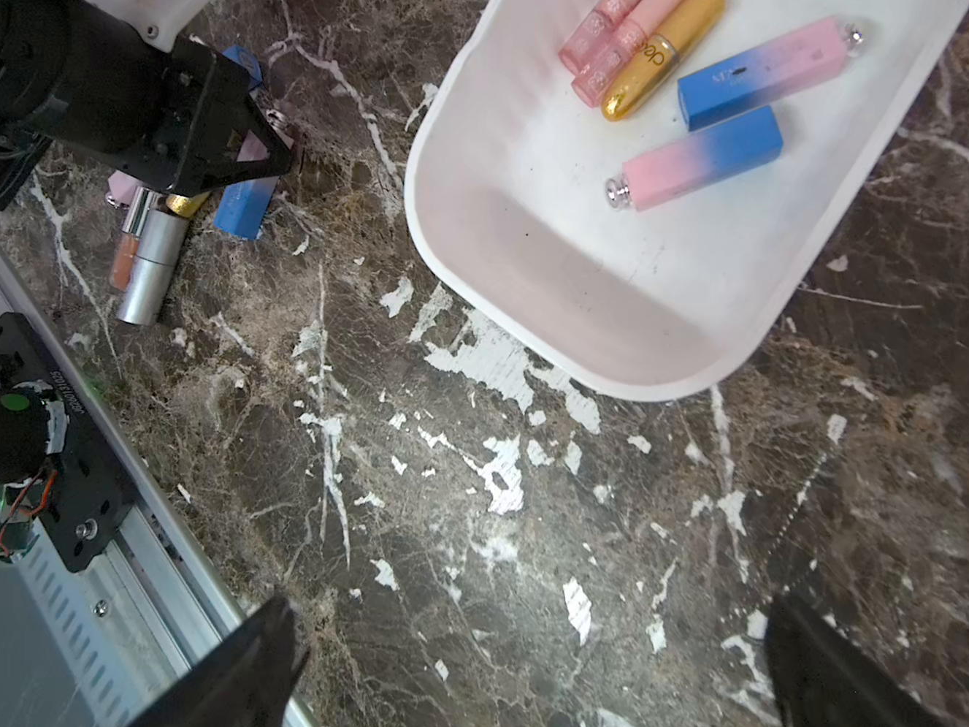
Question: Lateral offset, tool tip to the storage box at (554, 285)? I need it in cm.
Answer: Right by 1.2 cm

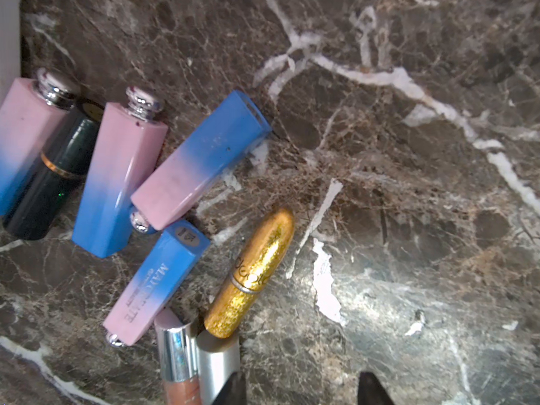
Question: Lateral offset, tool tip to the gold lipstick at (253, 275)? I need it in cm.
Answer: Left by 2.3 cm

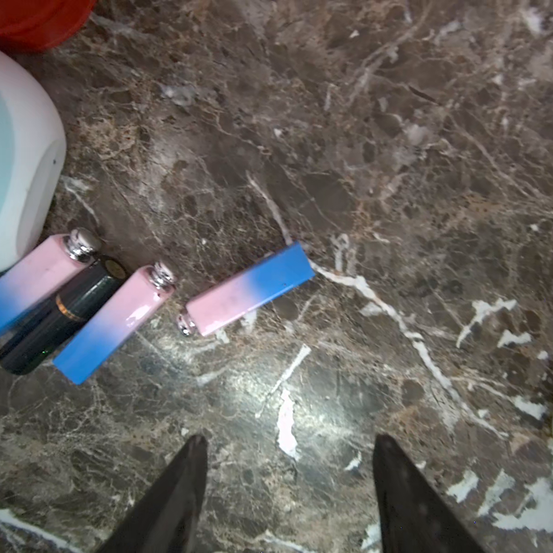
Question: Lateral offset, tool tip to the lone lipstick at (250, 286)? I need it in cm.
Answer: Left by 2.1 cm

